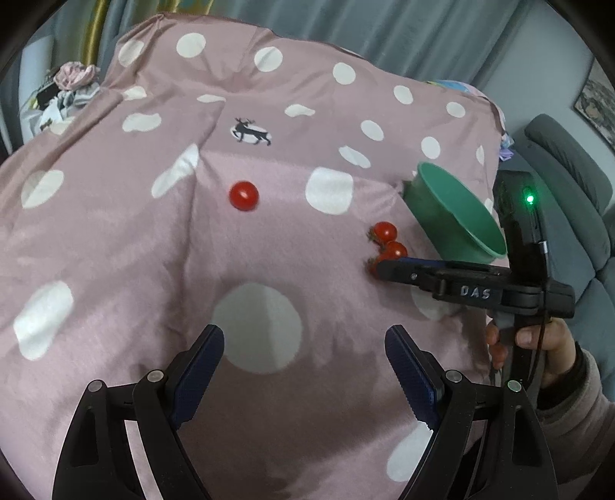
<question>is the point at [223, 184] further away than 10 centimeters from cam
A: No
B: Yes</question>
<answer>B</answer>
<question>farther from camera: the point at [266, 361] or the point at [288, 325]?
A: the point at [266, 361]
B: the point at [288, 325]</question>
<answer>B</answer>
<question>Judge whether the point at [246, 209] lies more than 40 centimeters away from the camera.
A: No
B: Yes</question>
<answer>A</answer>
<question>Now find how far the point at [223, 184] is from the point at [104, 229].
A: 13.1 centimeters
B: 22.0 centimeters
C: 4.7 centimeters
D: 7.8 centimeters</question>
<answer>A</answer>
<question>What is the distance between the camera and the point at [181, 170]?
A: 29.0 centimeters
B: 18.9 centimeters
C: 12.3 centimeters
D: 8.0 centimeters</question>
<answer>B</answer>
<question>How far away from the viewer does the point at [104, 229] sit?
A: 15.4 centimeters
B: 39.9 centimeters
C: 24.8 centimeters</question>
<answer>A</answer>
